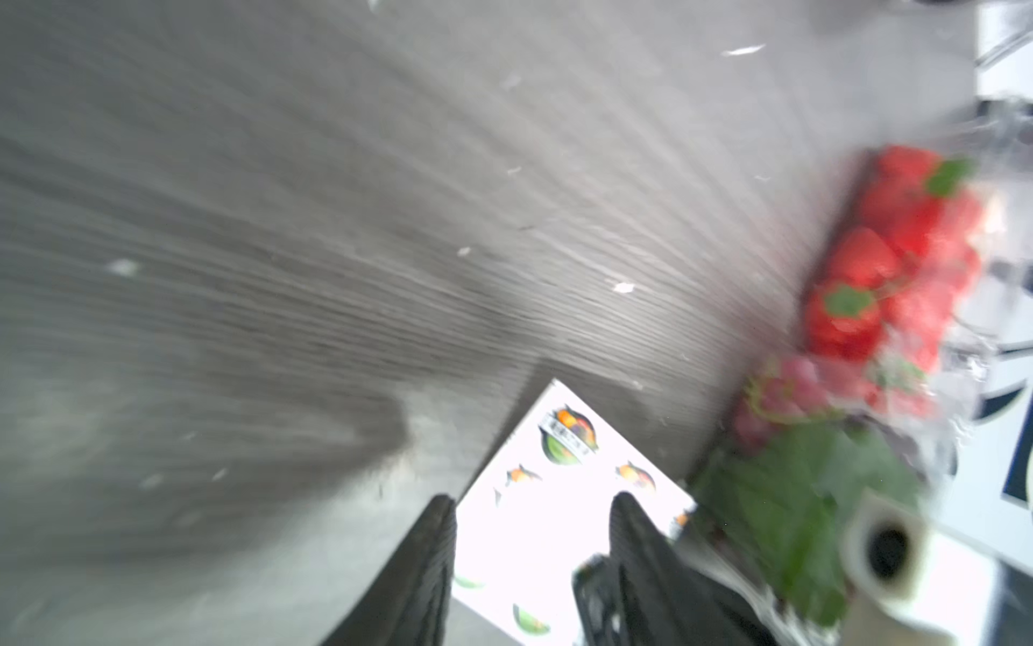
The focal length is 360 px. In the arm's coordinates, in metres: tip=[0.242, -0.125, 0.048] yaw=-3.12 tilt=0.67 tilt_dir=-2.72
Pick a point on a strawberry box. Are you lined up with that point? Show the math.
Strawberry box: at (894, 251)
Where the gripper would land if lowered vertically: (473, 457)
Error right in the picture ~ 0.283 m
Error up in the picture ~ 0.052 m
Picture right, in the arm's axes = (cos(yaw), sin(yaw)) = (cos(-3.12), sin(-3.12)) = (-1.000, -0.022)
Picture up, in the arm's axes = (-sin(yaw), cos(yaw)) = (0.022, -1.000)
Move = error right * picture right + error up * picture up = 0.283 * (-1.000, -0.022) + 0.052 * (0.022, -1.000) = (-0.282, -0.058) m
Goal = tip + move = (0.242, -0.125) + (-0.282, -0.058) = (-0.040, -0.183) m
Distance to move = sqrt((-0.282)**2 + (-0.058)**2) = 0.288 m
Lined up (within 0.02 m)? 0.288 >= 0.02, so no
